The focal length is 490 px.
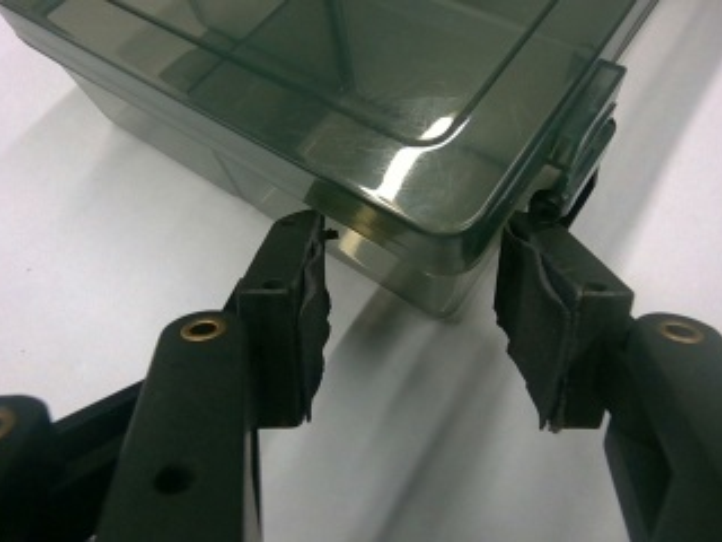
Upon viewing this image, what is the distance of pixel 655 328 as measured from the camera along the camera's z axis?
63 millimetres

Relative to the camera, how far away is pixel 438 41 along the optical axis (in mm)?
95

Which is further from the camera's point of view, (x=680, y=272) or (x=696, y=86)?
(x=696, y=86)

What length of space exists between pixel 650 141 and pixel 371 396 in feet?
0.33

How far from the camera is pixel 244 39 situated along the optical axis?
0.338 ft

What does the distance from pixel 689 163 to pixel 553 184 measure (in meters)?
0.06

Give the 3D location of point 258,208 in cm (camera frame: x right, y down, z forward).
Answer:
(-2.8, -1.7, 13.5)

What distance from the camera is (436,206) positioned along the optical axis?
7.8cm

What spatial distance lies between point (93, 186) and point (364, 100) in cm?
9.9

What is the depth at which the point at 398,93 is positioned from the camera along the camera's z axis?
90 mm

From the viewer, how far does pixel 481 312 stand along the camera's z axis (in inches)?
4.48

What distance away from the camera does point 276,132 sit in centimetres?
9.0

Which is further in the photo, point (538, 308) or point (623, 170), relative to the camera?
point (623, 170)

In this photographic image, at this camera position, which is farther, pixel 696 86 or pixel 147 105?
pixel 696 86

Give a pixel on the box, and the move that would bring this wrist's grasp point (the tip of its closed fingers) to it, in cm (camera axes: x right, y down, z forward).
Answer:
(400, 145), offset (-0.8, -2.4, -2.7)

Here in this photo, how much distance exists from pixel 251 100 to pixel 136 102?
36 mm

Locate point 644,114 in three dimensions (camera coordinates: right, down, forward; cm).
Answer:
(7.9, -4.4, 13.3)

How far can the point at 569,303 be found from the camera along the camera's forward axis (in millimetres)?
66
